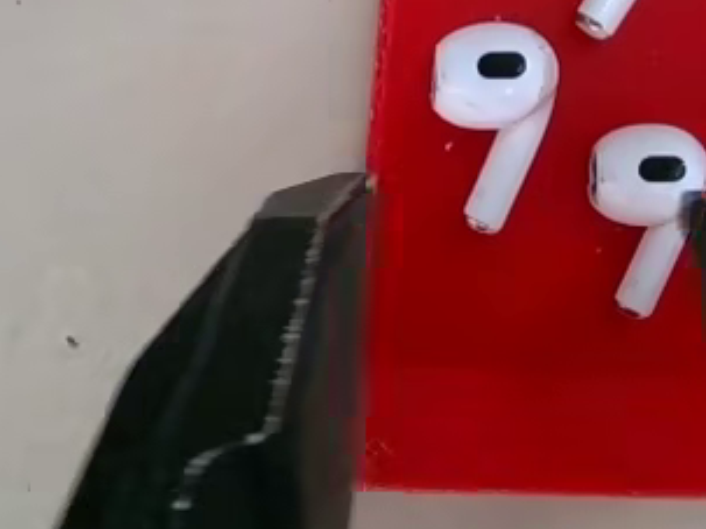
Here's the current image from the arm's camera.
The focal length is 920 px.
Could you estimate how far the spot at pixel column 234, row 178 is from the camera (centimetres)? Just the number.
14.2
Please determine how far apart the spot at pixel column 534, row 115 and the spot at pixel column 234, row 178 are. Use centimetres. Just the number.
4.6
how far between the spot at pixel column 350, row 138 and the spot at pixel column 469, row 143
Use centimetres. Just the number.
1.8
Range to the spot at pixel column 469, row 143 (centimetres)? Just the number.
13.6
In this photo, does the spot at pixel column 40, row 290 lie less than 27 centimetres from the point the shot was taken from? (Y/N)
Y
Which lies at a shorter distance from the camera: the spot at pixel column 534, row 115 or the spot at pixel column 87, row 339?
spot at pixel column 534, row 115
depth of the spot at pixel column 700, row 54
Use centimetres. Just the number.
13.1
